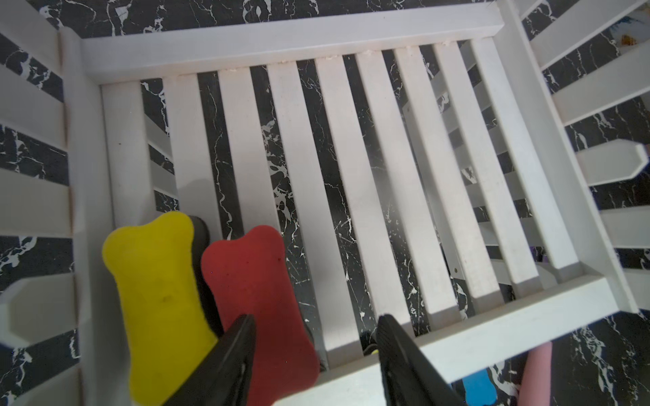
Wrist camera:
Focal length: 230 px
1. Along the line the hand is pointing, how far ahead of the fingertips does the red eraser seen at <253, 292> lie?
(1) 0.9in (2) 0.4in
(2)
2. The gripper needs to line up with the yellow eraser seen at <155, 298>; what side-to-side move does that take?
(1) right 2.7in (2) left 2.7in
(2)
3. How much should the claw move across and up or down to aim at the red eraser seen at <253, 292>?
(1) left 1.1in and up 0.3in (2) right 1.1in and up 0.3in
(1)
